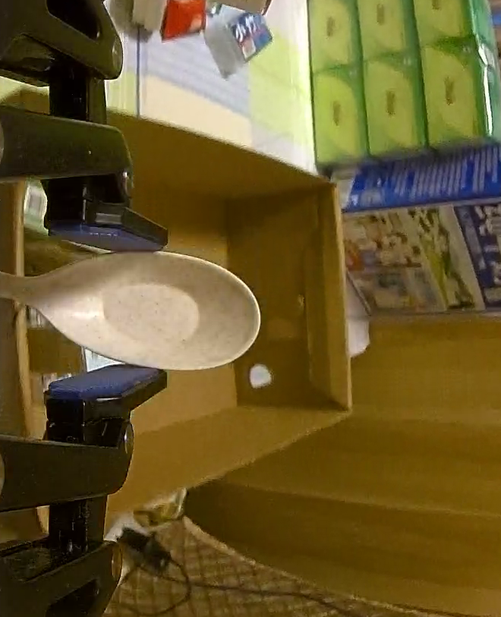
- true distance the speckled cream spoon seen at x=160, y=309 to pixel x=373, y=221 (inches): 23
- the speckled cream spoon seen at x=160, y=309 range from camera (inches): 6
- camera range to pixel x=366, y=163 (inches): 27
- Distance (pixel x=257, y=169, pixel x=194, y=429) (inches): 9
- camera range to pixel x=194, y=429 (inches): 18
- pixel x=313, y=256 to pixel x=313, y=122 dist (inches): 12
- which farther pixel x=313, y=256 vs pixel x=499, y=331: pixel x=499, y=331
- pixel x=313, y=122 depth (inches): 28
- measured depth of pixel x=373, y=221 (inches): 27
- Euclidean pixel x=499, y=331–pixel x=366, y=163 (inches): 12
